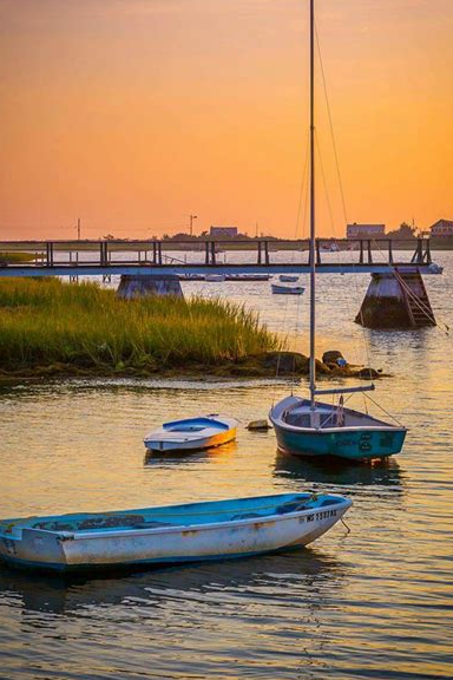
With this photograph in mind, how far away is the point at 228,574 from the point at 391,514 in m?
5.24

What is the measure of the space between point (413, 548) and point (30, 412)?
1894 centimetres

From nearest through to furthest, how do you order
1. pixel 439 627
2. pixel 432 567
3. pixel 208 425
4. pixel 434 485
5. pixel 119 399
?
pixel 439 627 → pixel 432 567 → pixel 434 485 → pixel 208 425 → pixel 119 399

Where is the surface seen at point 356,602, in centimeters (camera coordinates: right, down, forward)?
(176, 355, 1737)

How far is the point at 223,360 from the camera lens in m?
47.1

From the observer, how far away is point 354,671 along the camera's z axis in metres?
14.7

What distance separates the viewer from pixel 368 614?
16825 mm

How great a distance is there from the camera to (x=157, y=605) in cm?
1725

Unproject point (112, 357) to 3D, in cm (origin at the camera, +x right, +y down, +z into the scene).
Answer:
(-421, 63, 4741)

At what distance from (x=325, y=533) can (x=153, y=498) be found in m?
4.68

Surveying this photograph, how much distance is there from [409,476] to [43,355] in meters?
23.1

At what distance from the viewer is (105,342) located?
4796 cm

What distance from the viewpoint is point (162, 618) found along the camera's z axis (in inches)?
657

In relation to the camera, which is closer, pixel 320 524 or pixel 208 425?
pixel 320 524

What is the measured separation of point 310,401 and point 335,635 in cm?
1384

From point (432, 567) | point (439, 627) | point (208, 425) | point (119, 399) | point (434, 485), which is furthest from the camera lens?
point (119, 399)

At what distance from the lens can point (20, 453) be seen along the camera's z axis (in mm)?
29923

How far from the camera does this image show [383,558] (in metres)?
19.7

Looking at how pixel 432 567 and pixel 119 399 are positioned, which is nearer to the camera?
pixel 432 567

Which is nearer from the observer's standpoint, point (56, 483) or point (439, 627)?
point (439, 627)

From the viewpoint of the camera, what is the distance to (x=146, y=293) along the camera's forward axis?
69.2m

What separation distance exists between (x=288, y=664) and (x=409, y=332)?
6033 cm

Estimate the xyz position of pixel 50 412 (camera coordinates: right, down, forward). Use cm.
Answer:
(-512, 211, 3715)
